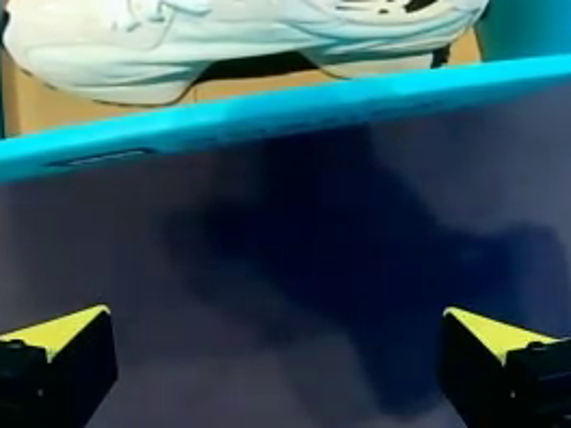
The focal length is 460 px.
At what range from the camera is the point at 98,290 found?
0.300 metres

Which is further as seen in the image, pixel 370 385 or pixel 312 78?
pixel 370 385

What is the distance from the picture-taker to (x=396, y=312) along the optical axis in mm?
318

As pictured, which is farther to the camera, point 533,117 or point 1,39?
point 533,117

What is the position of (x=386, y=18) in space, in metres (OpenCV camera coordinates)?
(0.050, -0.095, 0.206)

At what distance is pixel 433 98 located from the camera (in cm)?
19.6

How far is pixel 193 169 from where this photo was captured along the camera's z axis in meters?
0.296

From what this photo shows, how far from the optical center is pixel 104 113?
0.285m

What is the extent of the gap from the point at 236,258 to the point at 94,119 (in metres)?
0.135

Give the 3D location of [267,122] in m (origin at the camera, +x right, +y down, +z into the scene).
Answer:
(-0.007, -0.037, 0.180)

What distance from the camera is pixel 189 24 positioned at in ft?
0.669

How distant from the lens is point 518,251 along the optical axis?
32.2cm

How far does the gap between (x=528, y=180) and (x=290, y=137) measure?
0.188 meters

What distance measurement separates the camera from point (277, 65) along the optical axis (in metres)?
0.290

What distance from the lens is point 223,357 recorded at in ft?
1.021

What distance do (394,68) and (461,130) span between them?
0.091 m

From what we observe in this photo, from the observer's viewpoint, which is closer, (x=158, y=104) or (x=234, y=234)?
(x=158, y=104)

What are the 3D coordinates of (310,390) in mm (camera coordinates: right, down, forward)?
(18, 131, 319)

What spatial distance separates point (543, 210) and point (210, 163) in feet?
0.846

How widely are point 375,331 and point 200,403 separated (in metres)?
0.138

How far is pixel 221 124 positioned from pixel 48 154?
0.073 metres
